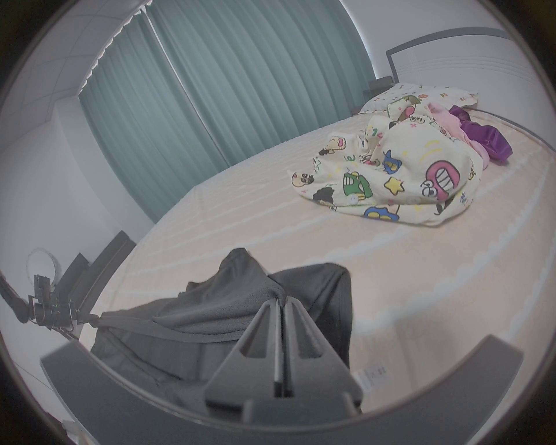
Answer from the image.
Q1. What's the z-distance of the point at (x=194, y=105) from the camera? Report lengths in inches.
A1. 43.8 in

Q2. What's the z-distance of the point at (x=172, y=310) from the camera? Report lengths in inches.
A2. 6.9 in

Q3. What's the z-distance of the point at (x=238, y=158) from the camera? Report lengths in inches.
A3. 57.4 in

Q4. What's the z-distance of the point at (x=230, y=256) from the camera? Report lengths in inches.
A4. 8.4 in

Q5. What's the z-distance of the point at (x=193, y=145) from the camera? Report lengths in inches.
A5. 54.5 in

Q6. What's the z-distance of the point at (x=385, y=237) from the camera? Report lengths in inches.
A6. 5.8 in

